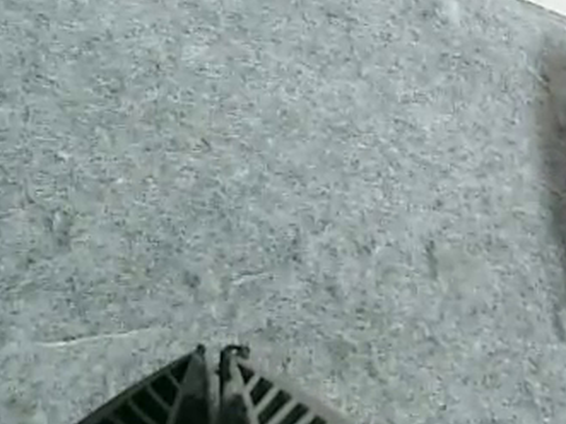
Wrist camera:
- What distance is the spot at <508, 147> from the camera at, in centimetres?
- 35.0cm
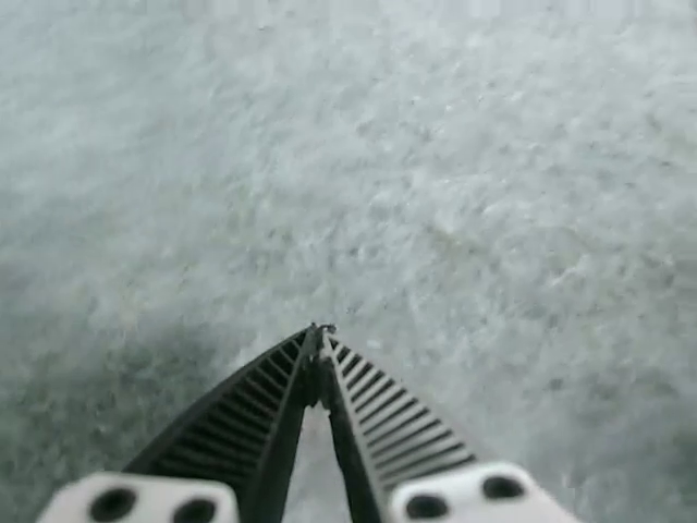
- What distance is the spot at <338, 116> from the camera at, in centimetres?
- 27.4cm
